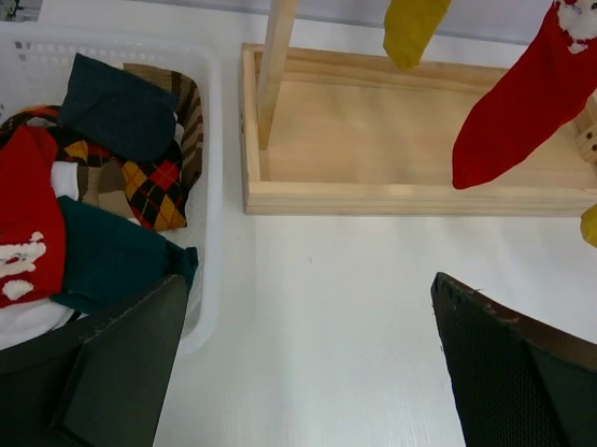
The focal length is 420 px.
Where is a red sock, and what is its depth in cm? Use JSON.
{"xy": [592, 23], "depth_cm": 24.5}
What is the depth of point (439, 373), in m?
0.46
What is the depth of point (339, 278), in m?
0.49
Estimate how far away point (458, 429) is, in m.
0.43
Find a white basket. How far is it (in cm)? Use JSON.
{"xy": [11, 66], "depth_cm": 45.1}
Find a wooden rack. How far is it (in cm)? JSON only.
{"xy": [351, 133], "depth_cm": 58.7}
